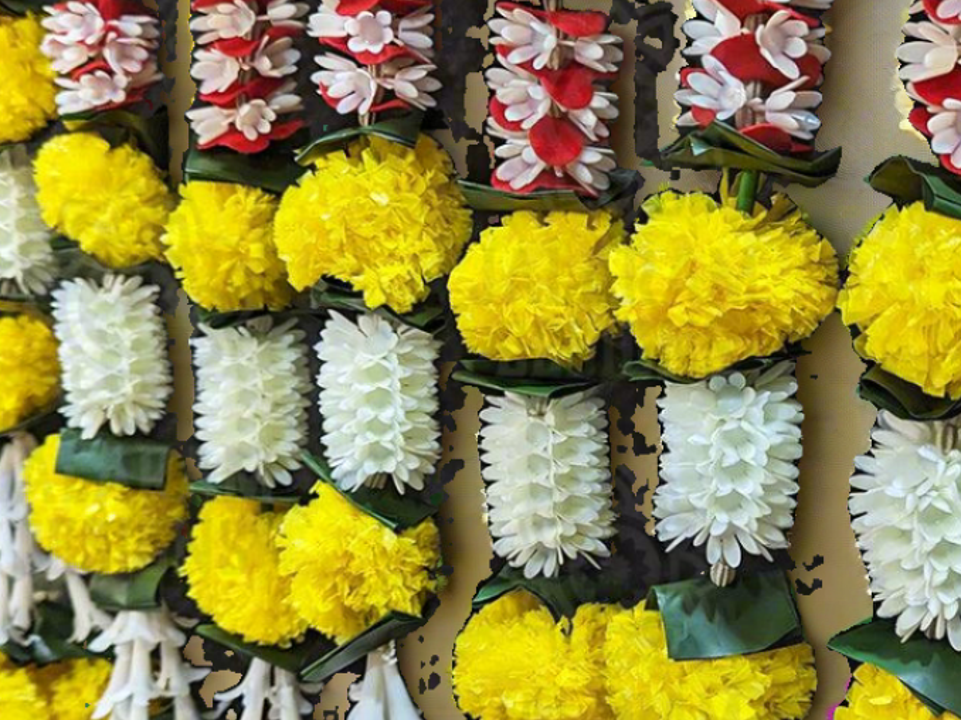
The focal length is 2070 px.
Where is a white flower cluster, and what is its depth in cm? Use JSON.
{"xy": [941, 520], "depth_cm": 65.1}
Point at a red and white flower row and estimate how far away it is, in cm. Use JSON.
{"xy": [373, 29], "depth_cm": 73.6}
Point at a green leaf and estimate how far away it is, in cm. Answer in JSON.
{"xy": [946, 662], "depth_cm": 65.8}
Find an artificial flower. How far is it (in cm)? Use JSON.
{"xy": [954, 296], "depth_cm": 62.5}
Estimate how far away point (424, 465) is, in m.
0.79
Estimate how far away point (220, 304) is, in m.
0.81
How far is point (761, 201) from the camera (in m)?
0.69
